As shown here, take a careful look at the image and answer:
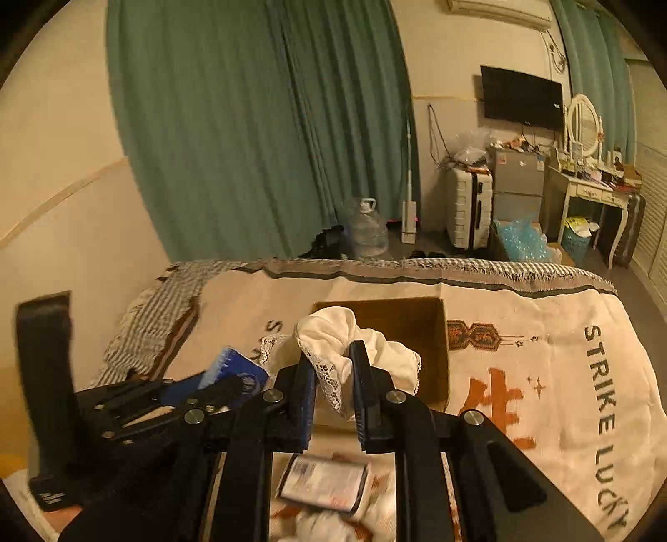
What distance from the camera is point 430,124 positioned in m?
1.600

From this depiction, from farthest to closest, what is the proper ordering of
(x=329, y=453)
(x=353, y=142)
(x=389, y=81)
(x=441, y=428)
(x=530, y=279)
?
(x=353, y=142), (x=389, y=81), (x=530, y=279), (x=329, y=453), (x=441, y=428)

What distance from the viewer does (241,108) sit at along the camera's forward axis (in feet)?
3.898

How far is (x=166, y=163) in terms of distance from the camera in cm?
82.6

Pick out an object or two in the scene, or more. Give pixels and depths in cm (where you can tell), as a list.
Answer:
- white lace-edged cloth [334,334]
- box [434,334]
- larger flat wipes pack [325,484]: 25.7 cm
- suitcase [467,209]: 151.9 cm

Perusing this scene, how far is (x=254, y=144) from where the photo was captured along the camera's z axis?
135.7 centimetres

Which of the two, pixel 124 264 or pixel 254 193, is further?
pixel 254 193

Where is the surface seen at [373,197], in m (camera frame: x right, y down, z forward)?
(0.352, -0.724, 2.163)

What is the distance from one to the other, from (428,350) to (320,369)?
376 millimetres

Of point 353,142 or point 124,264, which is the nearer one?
point 124,264

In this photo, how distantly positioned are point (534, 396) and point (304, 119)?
2216mm

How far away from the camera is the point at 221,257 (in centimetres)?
123.0

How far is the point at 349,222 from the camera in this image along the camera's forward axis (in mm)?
1846

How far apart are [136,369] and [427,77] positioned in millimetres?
2307

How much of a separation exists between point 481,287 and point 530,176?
1.399 m

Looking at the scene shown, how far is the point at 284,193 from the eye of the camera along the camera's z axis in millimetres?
1725

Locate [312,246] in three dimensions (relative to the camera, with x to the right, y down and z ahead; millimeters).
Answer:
(-169, -282, 2133)

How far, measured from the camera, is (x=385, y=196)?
212.9cm
